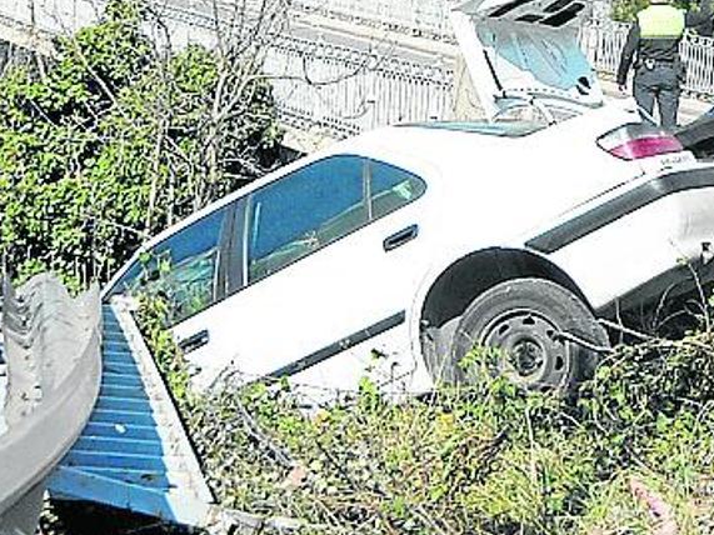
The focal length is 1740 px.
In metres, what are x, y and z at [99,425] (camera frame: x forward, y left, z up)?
(6.70, 0.99, -0.61)

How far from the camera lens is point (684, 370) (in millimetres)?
7100

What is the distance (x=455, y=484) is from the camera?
6.34 m

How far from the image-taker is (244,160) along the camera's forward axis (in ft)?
47.2

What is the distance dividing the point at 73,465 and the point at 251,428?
1.04 m

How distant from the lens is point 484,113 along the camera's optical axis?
33.3 ft

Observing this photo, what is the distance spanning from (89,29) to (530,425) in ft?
33.4

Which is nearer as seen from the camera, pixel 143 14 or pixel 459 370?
pixel 459 370

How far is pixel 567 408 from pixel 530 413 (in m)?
0.34

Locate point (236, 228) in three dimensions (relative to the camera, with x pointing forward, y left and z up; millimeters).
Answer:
(8573, 590, 194)

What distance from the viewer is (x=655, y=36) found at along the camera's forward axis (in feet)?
44.9

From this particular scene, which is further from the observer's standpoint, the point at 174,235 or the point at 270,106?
the point at 270,106

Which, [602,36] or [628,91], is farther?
[602,36]

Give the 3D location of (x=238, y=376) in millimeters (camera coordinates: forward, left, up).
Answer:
(7825, 533, -491)

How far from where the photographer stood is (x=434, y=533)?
594 cm

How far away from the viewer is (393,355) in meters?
7.90

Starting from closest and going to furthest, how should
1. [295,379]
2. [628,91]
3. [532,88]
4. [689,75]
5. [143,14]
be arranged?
[295,379]
[532,88]
[628,91]
[143,14]
[689,75]

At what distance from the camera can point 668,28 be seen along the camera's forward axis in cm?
1366

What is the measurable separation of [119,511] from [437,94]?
9.13 meters

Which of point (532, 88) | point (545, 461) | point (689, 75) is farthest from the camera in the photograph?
point (689, 75)

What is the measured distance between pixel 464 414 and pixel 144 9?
10103mm

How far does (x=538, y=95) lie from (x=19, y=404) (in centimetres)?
530

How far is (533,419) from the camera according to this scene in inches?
272
